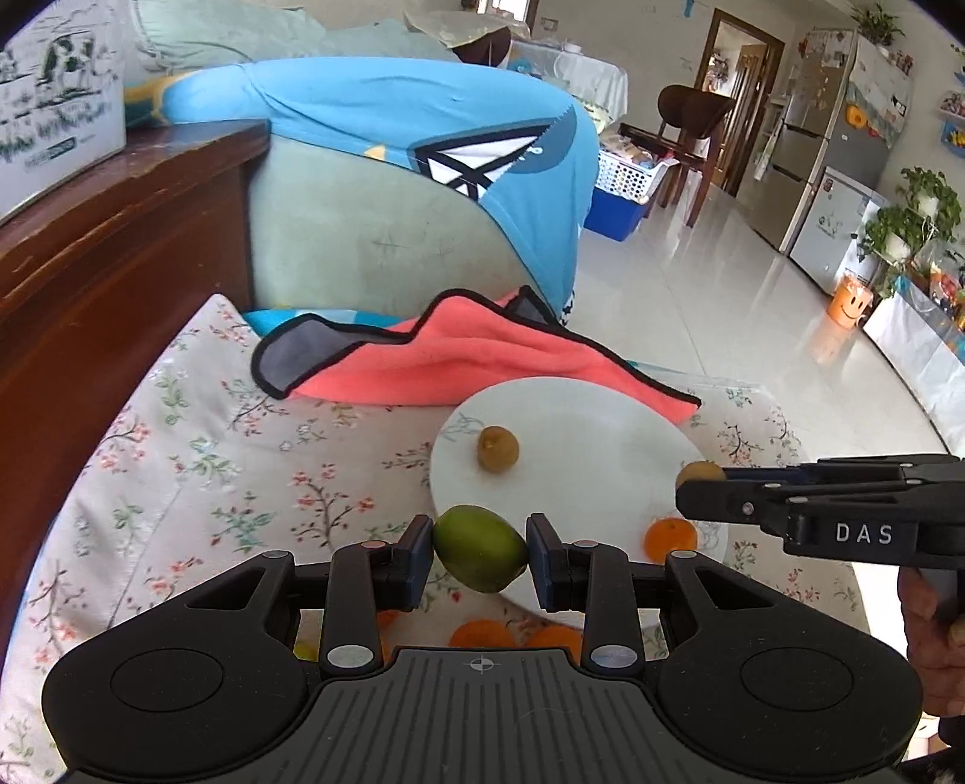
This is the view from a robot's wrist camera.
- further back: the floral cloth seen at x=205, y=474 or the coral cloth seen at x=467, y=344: the coral cloth
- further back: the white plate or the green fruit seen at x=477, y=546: the white plate
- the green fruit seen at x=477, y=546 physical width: 32 mm
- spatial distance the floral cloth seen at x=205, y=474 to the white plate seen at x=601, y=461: 273 mm
